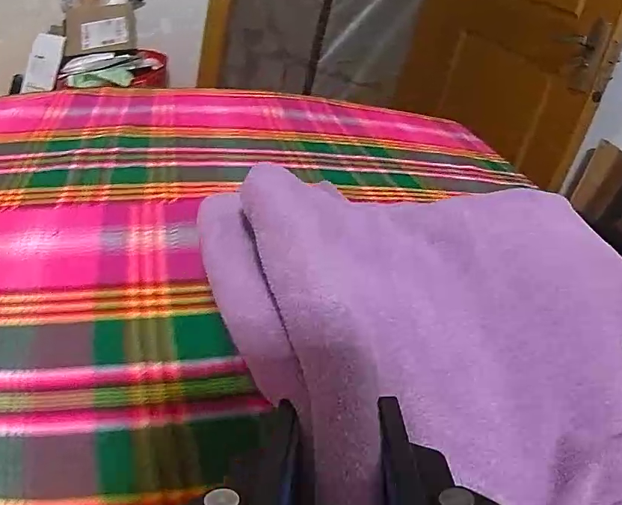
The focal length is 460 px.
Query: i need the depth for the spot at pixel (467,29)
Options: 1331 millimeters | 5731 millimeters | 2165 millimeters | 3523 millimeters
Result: 1331 millimeters
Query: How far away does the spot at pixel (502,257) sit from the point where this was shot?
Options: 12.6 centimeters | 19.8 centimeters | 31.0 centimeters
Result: 19.8 centimeters
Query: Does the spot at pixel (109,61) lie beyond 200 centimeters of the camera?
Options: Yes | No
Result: No
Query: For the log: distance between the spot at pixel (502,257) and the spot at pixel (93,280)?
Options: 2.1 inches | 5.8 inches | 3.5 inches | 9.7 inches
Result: 9.7 inches
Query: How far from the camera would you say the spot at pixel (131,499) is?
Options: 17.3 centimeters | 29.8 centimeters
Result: 17.3 centimeters
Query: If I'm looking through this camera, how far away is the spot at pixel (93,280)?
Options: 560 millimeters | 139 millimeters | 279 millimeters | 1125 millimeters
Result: 279 millimeters
